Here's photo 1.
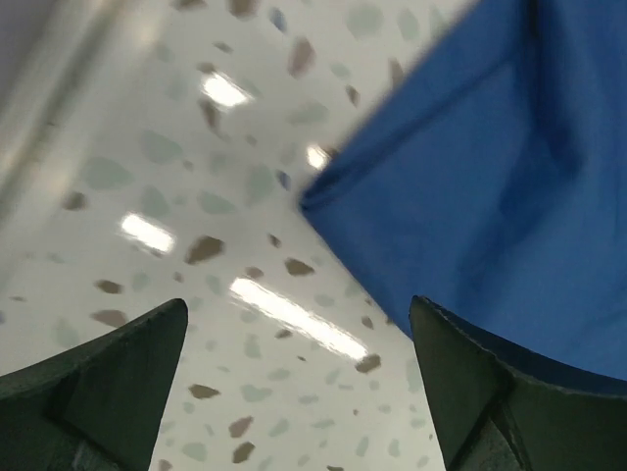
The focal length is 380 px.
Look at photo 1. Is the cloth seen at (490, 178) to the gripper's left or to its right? Right for the cloth seen at (490, 178).
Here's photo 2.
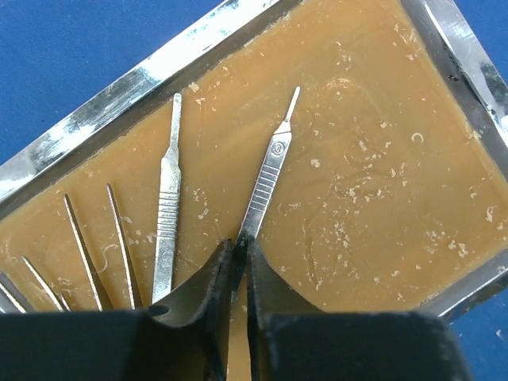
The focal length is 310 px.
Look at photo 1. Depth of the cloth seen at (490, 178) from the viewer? It's about 9.7 inches away.
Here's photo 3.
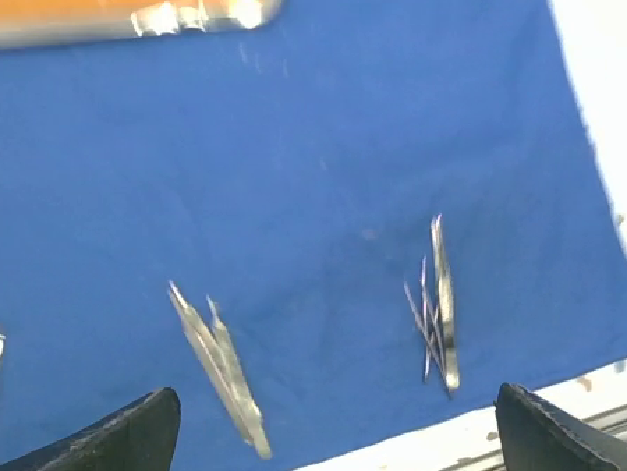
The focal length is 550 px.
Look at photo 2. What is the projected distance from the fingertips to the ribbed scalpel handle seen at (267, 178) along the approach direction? 0.9 inches along the approach axis.
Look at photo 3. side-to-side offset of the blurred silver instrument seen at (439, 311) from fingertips Should be 2.7 inches right.
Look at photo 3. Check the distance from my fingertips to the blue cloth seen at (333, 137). roughly 13.3 inches
